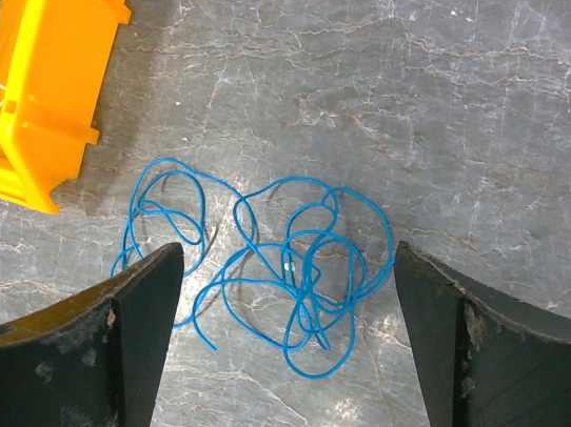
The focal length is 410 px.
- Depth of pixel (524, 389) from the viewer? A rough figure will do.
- 7 centimeters
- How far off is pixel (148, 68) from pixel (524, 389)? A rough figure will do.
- 29 centimeters
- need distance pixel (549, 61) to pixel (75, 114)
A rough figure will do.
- 30 centimeters
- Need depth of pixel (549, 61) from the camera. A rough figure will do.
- 24 centimeters
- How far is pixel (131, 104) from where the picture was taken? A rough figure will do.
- 29 centimeters
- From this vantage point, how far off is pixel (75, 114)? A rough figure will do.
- 27 centimeters
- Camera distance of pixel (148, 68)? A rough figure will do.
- 29 centimeters
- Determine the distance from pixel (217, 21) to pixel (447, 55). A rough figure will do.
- 16 centimeters
